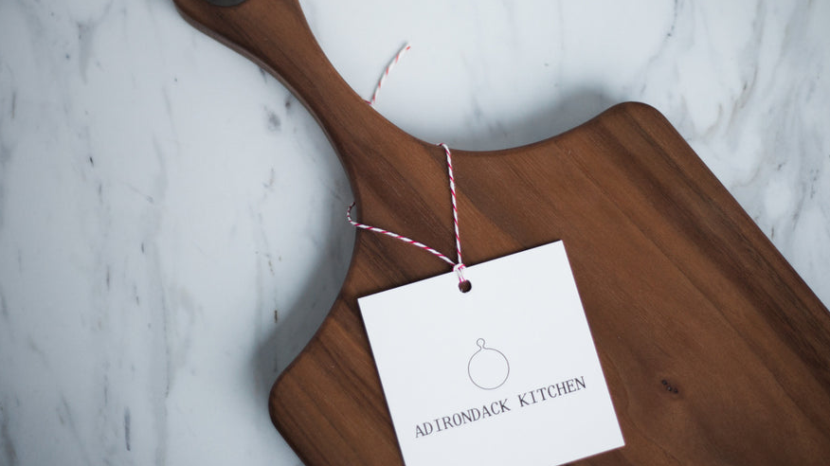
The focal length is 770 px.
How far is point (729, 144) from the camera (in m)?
0.322
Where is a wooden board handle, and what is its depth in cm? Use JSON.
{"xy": [272, 28], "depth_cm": 28.1}
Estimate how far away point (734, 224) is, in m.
0.280
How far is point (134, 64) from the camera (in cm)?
31.4
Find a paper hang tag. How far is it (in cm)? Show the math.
Location: (491, 373)
Edge pixels: (372, 350), (609, 397)
Size in pixels = √((609 - 372)² + (397 - 350)²) = 242 px
Actual size ≈ 8.4 cm
Distance from the camera = focal length × actual size / size in pixels = 770 × 8.4 / 242 = 26.7 cm
